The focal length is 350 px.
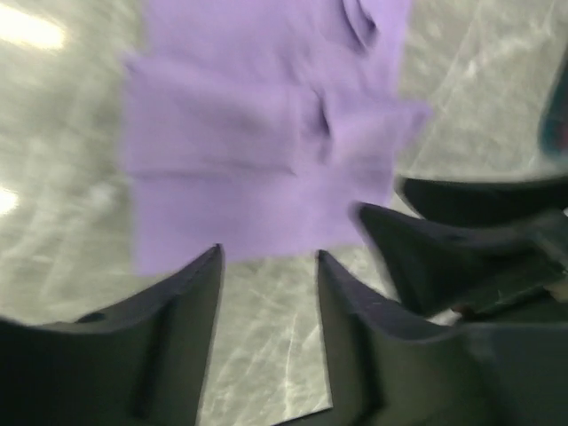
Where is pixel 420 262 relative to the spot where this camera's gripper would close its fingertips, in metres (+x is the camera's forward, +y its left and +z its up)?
(0.039, -0.081, -0.008)

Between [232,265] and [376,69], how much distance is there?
0.704 feet

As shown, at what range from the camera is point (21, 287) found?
227 millimetres

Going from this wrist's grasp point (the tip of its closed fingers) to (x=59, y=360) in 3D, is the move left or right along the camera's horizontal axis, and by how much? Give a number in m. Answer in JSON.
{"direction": "left", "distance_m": 0.025}

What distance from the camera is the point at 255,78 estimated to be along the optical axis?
0.843 ft

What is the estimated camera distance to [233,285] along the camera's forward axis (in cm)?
31.1

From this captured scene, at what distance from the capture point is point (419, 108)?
321mm

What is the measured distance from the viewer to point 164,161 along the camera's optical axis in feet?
0.81

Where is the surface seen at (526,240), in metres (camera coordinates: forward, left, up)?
(0.134, -0.095, -0.010)

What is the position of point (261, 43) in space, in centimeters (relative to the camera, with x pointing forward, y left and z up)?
(25.1, 1.6, 12.5)

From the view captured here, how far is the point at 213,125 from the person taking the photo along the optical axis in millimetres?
251

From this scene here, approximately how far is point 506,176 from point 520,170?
0.03 m

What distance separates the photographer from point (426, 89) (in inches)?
13.70

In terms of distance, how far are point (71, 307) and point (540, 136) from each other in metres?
0.60

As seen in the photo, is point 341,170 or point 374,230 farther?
point 341,170

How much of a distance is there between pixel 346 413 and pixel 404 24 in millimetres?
327

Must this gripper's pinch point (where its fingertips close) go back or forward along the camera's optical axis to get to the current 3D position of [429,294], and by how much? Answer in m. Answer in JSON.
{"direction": "forward", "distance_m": 0.036}

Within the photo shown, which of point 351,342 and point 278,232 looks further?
point 278,232

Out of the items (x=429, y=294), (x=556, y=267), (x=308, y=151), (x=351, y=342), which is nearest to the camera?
(x=351, y=342)

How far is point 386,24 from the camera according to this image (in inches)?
11.64

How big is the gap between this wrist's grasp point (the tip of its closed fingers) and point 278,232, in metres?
0.16

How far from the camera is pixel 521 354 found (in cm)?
3.2

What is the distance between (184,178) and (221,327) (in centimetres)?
14.6

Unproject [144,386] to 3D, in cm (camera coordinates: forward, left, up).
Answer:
(6.8, 2.7, -3.4)

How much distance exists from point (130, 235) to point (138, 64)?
0.383 feet

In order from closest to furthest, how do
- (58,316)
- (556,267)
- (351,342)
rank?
1. (351,342)
2. (556,267)
3. (58,316)

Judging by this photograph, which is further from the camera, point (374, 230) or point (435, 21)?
point (435, 21)
